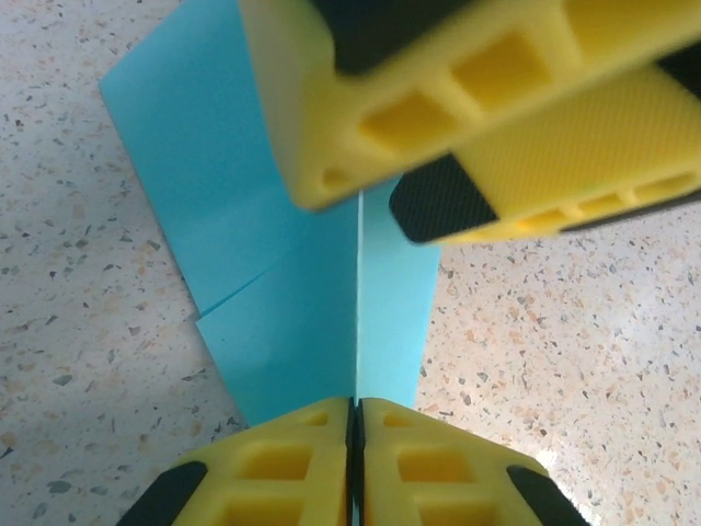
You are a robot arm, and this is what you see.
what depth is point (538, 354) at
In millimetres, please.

147 millimetres.

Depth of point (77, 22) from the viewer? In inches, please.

6.3 inches.

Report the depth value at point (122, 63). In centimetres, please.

15.7 centimetres.

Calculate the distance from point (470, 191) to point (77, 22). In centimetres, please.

16.6 centimetres.

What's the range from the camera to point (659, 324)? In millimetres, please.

163 millimetres.

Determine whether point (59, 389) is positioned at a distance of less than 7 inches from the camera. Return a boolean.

True

